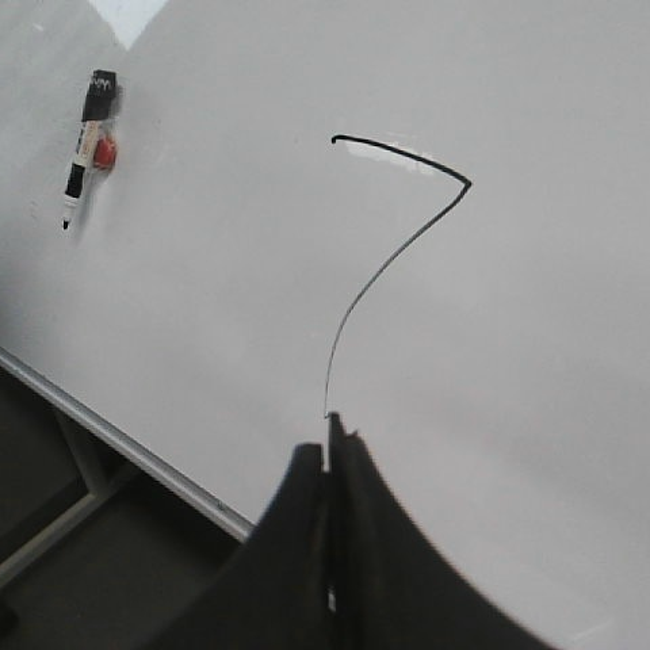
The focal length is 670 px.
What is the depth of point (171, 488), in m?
0.549
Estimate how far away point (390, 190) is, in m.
0.442
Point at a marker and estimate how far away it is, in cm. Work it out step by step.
Location: (103, 81)
Edges: (68, 226), (107, 71)
Apparent size = sqrt((107 - 68)^2 + (226 - 71)^2) = 160 px
Actual size: about 14.4 cm
Distance from the camera = focal length * actual size / apparent size = 670 * 14.4 / 160 = 60.3 cm
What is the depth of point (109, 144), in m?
0.581
